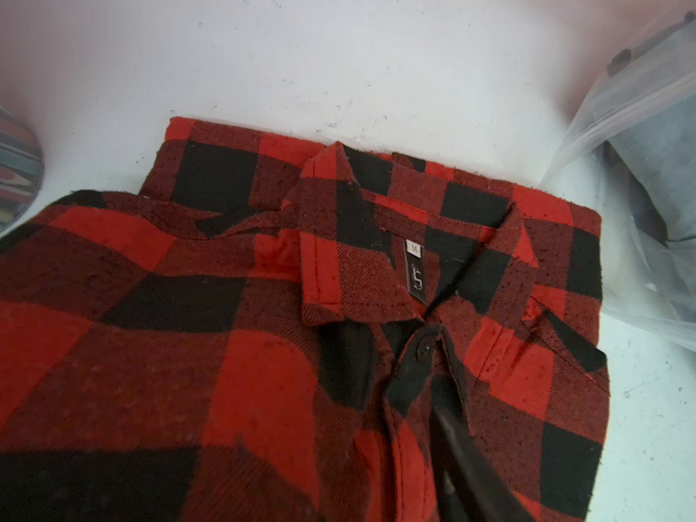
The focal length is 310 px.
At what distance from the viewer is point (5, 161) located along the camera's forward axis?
0.153 metres

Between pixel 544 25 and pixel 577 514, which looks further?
pixel 544 25

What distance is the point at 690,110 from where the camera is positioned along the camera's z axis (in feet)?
0.715

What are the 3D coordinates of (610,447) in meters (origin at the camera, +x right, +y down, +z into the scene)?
(0.185, 0.123, 0.219)

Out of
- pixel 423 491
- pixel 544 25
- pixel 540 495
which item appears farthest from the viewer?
pixel 544 25

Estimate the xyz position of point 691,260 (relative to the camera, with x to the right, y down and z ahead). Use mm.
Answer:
(259, -1, 230)

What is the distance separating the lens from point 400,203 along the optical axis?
20.7cm

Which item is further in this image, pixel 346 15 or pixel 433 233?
pixel 346 15

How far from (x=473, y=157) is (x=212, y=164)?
192 mm

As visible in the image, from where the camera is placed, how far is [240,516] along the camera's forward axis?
7.4 centimetres

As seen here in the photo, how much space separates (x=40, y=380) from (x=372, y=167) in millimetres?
182

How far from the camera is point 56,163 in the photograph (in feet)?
0.584

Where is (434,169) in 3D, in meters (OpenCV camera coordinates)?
(0.064, -0.063, 0.226)

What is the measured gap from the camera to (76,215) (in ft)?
0.485

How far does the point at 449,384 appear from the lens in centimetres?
17.4

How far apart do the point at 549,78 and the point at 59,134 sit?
1.263ft

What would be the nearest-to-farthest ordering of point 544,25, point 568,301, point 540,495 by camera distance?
point 540,495
point 568,301
point 544,25

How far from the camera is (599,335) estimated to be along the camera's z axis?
0.212 meters

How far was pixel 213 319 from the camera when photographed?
12.8 cm

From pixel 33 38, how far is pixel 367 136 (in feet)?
0.716

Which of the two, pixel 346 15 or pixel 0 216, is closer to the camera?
pixel 0 216

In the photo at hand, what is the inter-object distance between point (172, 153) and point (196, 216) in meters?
0.041

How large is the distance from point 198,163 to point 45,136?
0.283 ft
